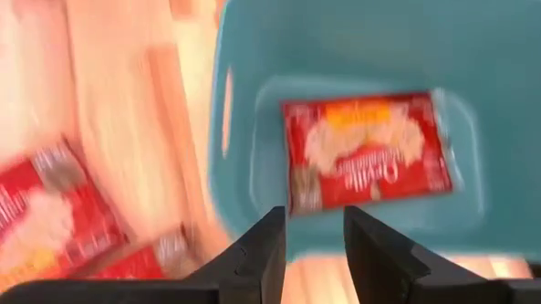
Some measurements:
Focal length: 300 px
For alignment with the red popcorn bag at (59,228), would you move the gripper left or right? left
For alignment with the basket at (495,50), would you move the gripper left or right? right
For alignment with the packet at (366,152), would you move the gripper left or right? right
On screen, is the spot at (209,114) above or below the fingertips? Above
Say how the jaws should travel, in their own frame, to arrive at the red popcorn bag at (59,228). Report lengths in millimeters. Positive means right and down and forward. [-191, 71, 100]
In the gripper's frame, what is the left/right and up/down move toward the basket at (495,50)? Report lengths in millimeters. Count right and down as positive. [168, -59]
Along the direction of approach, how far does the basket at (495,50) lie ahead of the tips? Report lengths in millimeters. 179
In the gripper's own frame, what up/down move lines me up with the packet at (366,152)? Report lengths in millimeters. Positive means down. 30
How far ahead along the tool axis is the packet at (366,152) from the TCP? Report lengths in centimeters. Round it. 17
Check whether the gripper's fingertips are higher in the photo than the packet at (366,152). No
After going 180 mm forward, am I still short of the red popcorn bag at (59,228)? No
